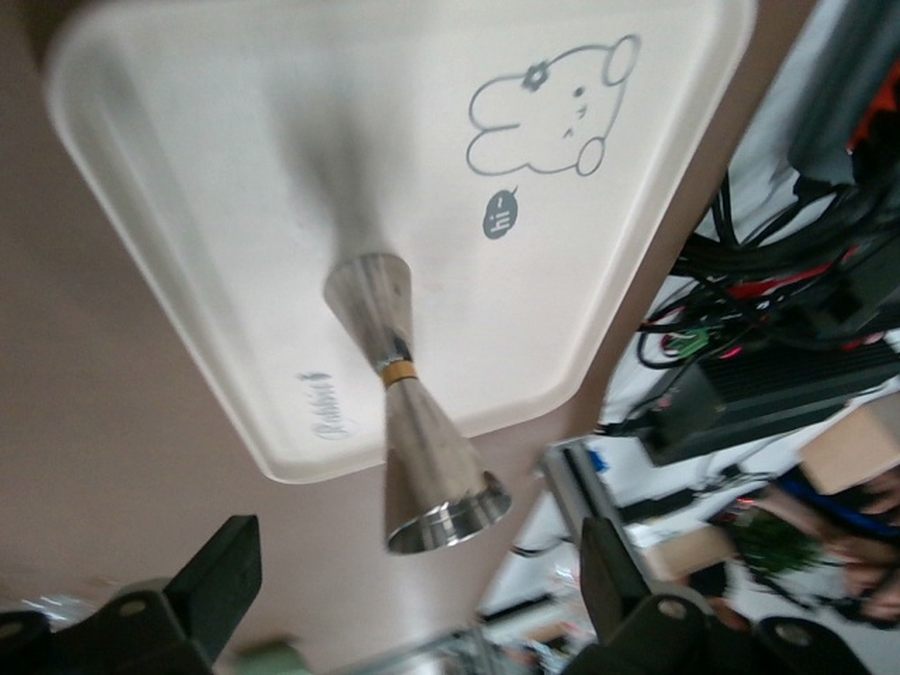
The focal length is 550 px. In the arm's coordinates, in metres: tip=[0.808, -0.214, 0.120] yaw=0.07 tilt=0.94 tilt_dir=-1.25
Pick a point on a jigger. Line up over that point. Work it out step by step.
Jigger: pixel (408, 422)
Where the gripper would land: (405, 502)
Offset right in the picture ≈ 0.009 m
Offset up in the picture ≈ -0.003 m
Picture right, in the arm's axes = (cos(yaw), sin(yaw)) = (cos(0.07), sin(0.07)) = (0.998, 0.070)
Picture up, in the arm's axes = (-sin(yaw), cos(yaw)) = (-0.070, 0.998)
Move = offset right × picture right + offset up × picture up = 0.009 × (0.998, 0.070) + (-0.003) × (-0.070, 0.998) = (0.009, -0.002) m
Target = tip + move = (0.808, -0.214) + (0.009, -0.002) = (0.817, -0.216) m
Length of the move = √(0.009² + (-0.002)²) = 0.009 m
Lined up already (within 0.02 m)? 0.009 < 0.02, so yes
